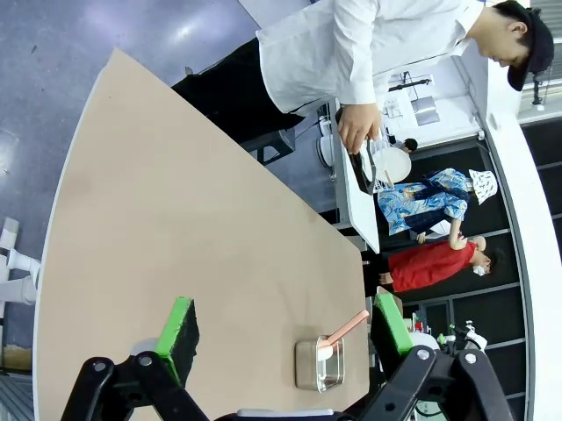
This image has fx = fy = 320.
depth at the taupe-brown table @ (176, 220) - 0.42 metres.
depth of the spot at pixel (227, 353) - 0.45 metres.
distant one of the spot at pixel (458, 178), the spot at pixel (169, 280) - The spot at pixel (458, 178).
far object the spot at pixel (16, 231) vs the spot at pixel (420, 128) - The spot at pixel (420, 128).
